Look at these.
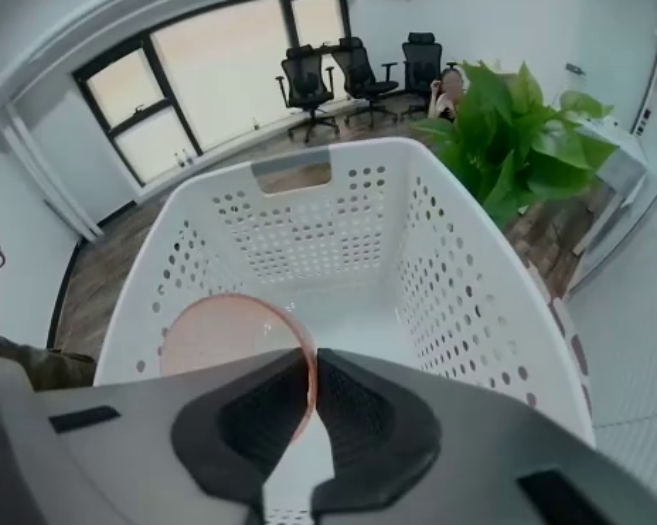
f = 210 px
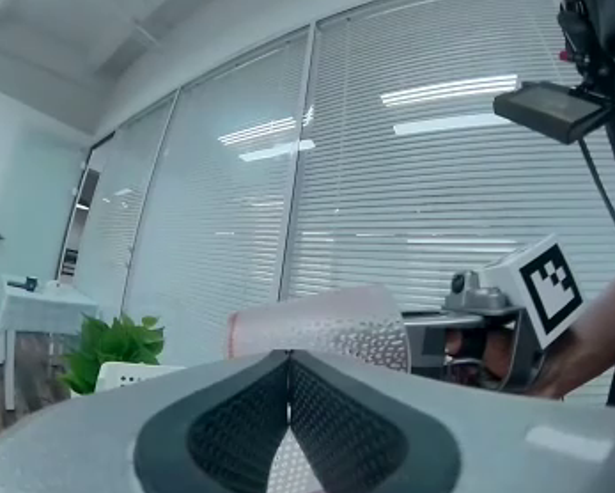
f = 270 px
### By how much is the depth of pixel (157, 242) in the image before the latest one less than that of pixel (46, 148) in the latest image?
1.986 meters.

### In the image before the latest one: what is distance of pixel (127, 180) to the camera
1.887 meters.

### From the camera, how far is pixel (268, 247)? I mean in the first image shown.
0.275 meters.

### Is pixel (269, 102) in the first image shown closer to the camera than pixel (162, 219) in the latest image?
No.

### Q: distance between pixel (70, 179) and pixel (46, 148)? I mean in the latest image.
0.471 meters.

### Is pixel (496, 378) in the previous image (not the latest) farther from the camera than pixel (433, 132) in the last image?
No.

